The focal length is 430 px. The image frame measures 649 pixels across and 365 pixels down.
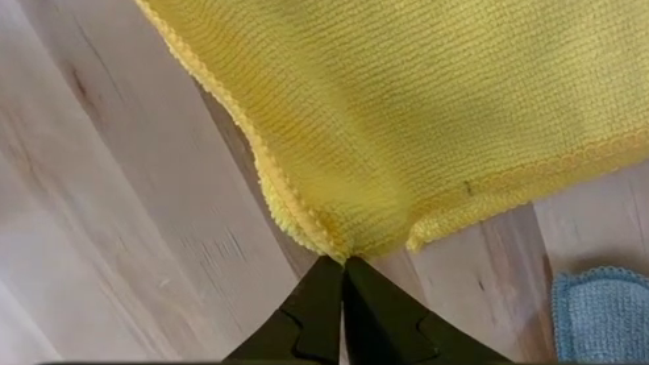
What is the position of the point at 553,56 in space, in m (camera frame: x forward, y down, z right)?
(0.119, -0.034, 0.062)

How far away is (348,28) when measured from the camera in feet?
0.398

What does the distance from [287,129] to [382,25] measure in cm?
3.9

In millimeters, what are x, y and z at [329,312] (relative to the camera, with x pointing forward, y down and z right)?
(72, 22, 1)

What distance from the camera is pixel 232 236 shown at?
164mm

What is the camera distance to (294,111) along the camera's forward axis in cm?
12.2

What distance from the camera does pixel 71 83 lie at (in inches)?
5.86

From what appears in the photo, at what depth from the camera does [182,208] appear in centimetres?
16.2

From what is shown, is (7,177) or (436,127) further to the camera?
(7,177)

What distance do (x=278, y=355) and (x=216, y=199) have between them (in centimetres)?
10.8

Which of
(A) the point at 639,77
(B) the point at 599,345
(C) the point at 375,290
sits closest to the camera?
(C) the point at 375,290

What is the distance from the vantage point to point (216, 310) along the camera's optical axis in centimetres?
17.9

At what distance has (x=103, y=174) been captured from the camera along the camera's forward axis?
0.161 metres

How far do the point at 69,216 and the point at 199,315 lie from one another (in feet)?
0.224

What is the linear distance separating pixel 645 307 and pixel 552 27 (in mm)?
101

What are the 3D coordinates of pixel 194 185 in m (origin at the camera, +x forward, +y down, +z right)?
(0.158, 0.001, -0.049)

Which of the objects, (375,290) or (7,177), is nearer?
(375,290)

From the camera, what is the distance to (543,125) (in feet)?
0.415

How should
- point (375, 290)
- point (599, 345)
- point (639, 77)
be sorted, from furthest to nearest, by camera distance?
point (599, 345)
point (639, 77)
point (375, 290)

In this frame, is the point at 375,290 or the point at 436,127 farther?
the point at 436,127

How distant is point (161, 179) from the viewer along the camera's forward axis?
0.159 m

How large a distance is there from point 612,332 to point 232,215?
14.3cm

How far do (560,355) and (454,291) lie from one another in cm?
4.5
